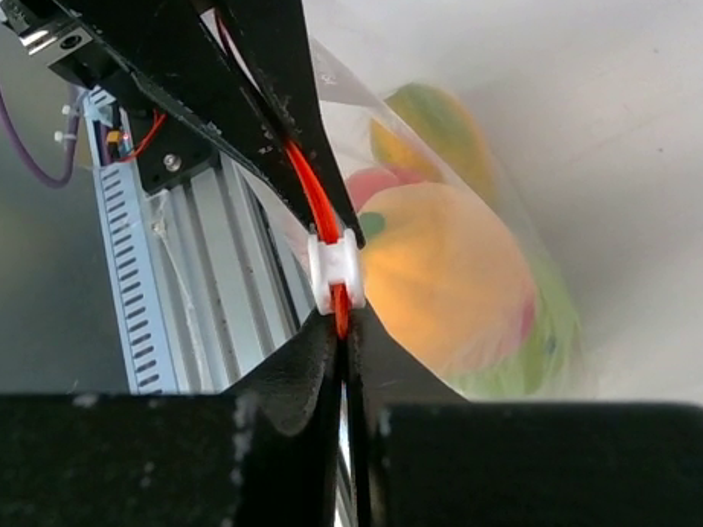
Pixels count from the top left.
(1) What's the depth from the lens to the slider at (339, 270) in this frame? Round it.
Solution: 14 cm.
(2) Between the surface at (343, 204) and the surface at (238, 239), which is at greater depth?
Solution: The surface at (238, 239).
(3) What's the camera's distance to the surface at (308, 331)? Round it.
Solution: 12 cm.
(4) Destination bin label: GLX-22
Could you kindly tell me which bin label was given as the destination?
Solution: The destination bin label is GLX-22.
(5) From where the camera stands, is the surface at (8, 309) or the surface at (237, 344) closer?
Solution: The surface at (237, 344).
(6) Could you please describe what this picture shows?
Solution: A close-up view past black gripper fingers shows a clear bag of colourful, rounded items on a pale surface, with metal framing and wiring off to the left.
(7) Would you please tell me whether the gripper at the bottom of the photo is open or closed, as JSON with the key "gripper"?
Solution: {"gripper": "closed"}
